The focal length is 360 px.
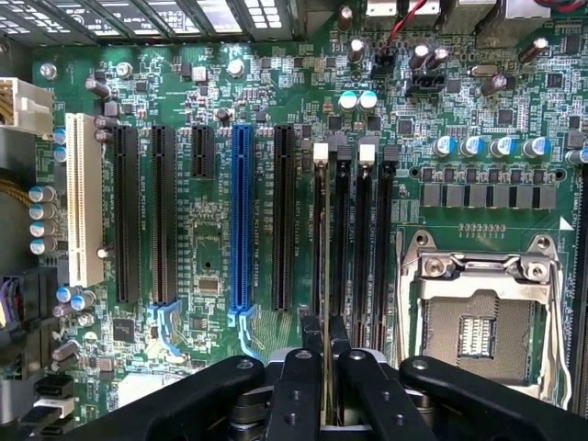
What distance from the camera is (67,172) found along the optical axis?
174mm

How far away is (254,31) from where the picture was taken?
167 millimetres

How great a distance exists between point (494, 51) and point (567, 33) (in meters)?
0.03

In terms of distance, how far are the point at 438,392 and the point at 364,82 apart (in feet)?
0.45

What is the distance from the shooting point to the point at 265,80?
7.00 inches

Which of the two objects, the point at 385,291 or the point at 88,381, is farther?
the point at 88,381

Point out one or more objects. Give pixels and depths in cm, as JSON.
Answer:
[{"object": "ram", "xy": [325, 240], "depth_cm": 17.5}, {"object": "CPU socket", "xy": [478, 316], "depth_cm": 17.3}]

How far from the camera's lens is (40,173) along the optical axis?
0.627ft

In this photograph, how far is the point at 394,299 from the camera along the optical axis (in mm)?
177

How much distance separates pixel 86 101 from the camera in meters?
0.19

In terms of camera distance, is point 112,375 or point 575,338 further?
point 112,375

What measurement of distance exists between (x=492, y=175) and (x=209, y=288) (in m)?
0.15

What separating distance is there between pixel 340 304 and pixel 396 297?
0.03 metres

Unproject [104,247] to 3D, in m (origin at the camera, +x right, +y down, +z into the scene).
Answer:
(-0.096, 0.012, 0.183)

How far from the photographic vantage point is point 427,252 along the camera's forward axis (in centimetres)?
17.3

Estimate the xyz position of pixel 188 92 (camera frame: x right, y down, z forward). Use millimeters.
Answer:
(-53, -67, 182)

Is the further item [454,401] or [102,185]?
[102,185]

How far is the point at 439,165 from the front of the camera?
17.2 centimetres
